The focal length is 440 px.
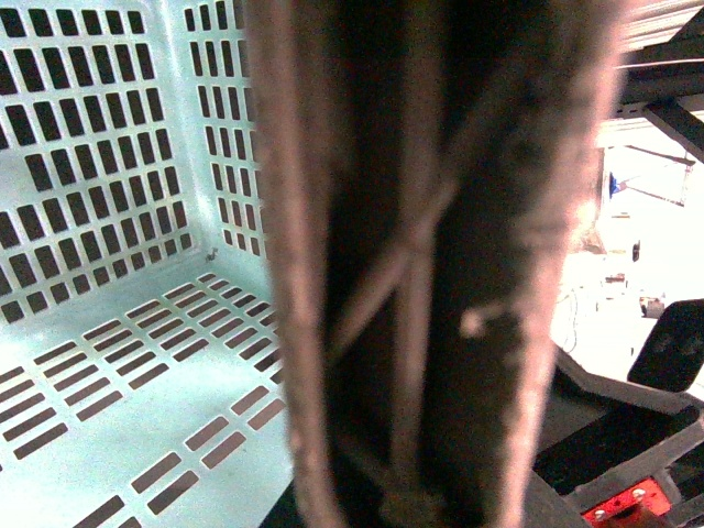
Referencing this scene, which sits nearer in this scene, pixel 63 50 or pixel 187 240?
pixel 63 50

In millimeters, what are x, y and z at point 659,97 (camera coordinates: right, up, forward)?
(453, 254, 640)

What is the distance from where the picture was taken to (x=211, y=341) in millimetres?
291

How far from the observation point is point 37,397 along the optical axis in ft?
0.827

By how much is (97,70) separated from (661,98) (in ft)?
2.397

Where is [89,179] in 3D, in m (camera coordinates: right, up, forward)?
(-0.165, 0.057, 0.275)

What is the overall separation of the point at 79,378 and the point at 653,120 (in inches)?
30.77

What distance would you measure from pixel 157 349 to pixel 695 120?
29.10 inches

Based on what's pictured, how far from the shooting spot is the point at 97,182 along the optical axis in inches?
10.97

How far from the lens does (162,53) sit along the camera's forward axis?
0.278 meters

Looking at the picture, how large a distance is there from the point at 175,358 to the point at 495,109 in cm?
26.0

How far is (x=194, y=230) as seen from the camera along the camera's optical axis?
34.0 centimetres

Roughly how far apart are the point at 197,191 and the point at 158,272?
6.6 centimetres

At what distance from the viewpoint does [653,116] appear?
64.4 centimetres

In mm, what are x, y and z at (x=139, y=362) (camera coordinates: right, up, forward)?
(-134, -58, 276)

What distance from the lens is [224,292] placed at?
0.332 metres

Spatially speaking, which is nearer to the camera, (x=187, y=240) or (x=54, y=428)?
(x=54, y=428)

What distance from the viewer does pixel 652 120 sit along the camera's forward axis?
2.139 feet

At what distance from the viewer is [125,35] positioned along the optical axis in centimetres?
26.4

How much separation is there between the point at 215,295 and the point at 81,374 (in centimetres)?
9.9

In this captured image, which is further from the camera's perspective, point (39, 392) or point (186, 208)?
point (186, 208)
